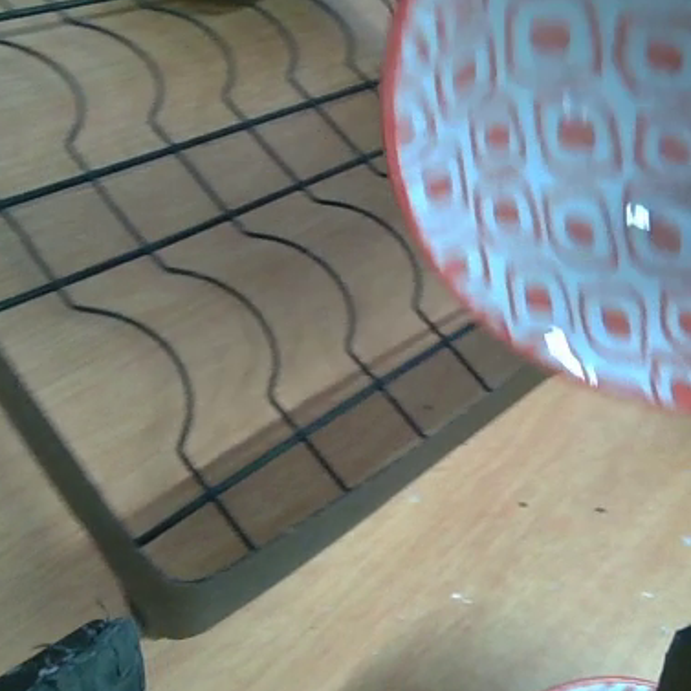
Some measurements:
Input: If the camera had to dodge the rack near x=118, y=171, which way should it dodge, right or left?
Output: right
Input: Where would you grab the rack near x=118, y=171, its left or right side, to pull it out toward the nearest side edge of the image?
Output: left
